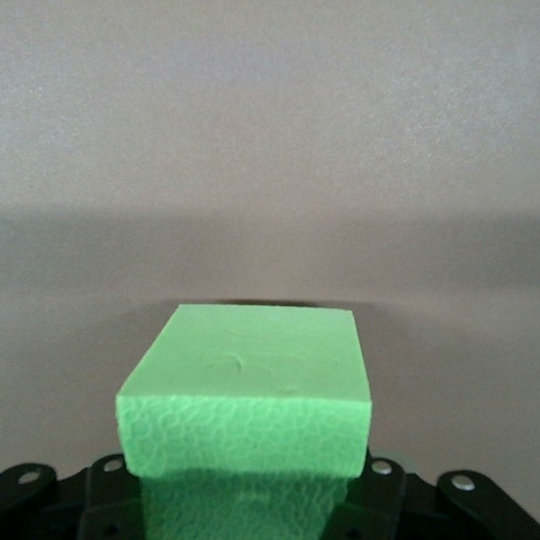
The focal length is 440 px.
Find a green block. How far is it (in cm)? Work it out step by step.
Pixel: (242, 388)
Opposite edges: (119, 391), (369, 391)
Size in pixels = 369 - 119 = 250 px
Physical size ≈ 5.8 cm
Depth = focal length * physical size / size in pixels = 440 * 5.8 / 250 = 10.2 cm
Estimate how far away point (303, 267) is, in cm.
17.2
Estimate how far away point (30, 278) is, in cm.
16.9
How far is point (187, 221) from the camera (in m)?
0.167
